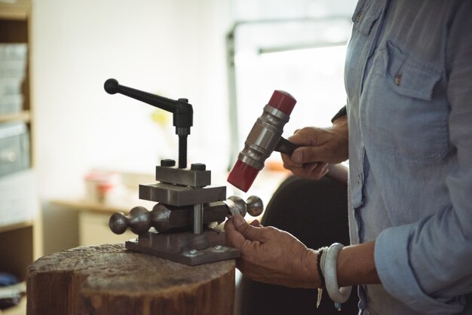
Operator: Estimate the physical length of the black clamp lever at <165, 105> from the picture. Tell me briefly.
Robot: That's around 117 millimeters.
Operator: Tell me the width of the shirt pocket at <405, 107> in the real world. Tell me briefly.
Robot: Something like 99 millimeters.
Operator: How much distance separates the camera from the metal workpiece at <183, 215>? Tell me briefly.
Robot: The depth is 1212 millimeters.
Operator: Determine the distance from the black clamp lever at <165, 105> to the metal vise at <180, 201>. Tell me briefly.
Robot: I'd say 120 millimeters.
